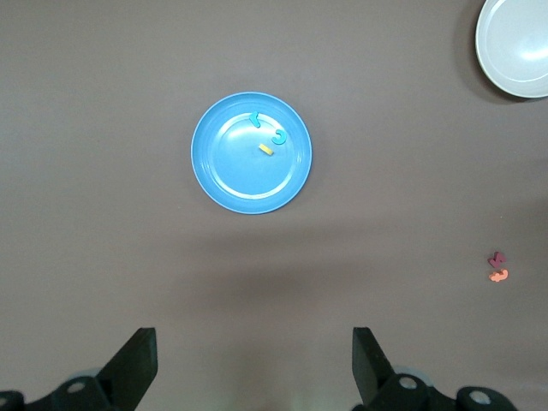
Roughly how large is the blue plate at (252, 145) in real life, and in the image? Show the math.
Real span ~ 19.7 cm
Opposite edges: (251, 92), (251, 213)
Apparent span = 213 - 92 = 121 px
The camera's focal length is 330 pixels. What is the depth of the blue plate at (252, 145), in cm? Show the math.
Depth = focal length * real span / apparent span = 330 * 19.7 / 121 = 53.7 cm
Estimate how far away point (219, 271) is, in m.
0.601
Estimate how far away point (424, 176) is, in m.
0.569
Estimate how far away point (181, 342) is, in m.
0.626
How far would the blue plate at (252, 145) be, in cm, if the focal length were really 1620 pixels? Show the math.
Depth = focal length * real span / apparent span = 1620 * 19.7 / 121 = 263.8 cm
